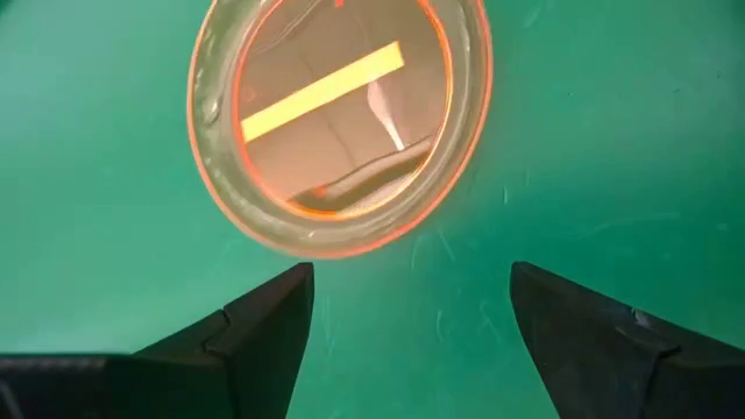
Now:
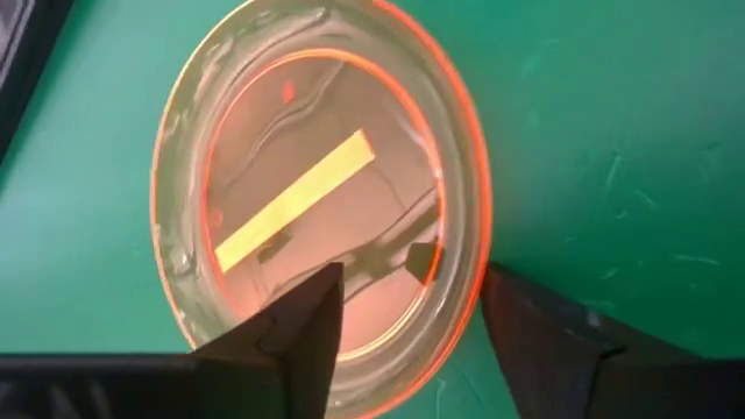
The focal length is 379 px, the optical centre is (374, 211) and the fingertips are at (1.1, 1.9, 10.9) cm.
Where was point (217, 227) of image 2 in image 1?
[246, 102]
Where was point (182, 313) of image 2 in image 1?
[205, 158]
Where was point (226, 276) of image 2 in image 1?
[247, 146]
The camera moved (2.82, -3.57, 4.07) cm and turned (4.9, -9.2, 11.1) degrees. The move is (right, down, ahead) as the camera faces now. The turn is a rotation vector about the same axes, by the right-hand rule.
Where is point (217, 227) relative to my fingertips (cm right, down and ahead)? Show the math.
Match in image 1: (246, 102)
Lens distortion: small
Without the rotation = (246, 102) rotated by (-4.9, 9.2, -11.1) degrees = (298, 159)
Shift in x = 298 - 217 = 81 px
Pixels from centre = 298 - 374 = -76 px
Depth = (focal length * move right - pixels from centre * move ahead) / shift = (379 * 2.82 - (-76) * 4.07) / 81 = (1068.78 - (-309.32)) / 81 = 1378.1 / 81 = 17.0 cm
Right of the camera = (x - centre x) * depth / focal length = (217 - 374) * 17.0 / 379 = -7.0 cm
Down from the camera = (y - centre y) * depth / focal length = (227 - 211) * 17.0 / 379 = 0.7 cm
Offset = (right, down, depth) - fingertips = (-7.0, 0.7, 17.0) - (1.1, 1.9, 10.9) = (-8.1, -1.2, 6.1) cm
Between the fingers? no
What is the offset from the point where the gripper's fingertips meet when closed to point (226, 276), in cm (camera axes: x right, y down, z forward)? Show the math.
Match in image 1: (247, 146)
Lens distortion: small
Without the rotation = (247, 146) rotated by (-4.9, 9.2, -11.1) degrees = (306, 199)
Shift in x = 306 - 226 = 80 px
Pixels from centre = 306 - 374 = -68 px
Depth = (focal length * move right - pixels from centre * move ahead) / shift = (379 * 2.82 - (-68) * 4.07) / 80 = (1068.78 - (-276.76)) / 80 = 1345.54 / 80 = 16.8 cm
Right of the camera = (x - centre x) * depth / focal length = (226 - 374) * 16.8 / 379 = -6.6 cm
Down from the camera = (y - centre y) * depth / focal length = (276 - 211) * 16.8 / 379 = 2.9 cm
Offset = (right, down, depth) - fingertips = (-6.6, 2.9, 16.8) - (1.1, 1.9, 10.9) = (-7.7, 1.0, 5.9) cm
Between the fingers? no
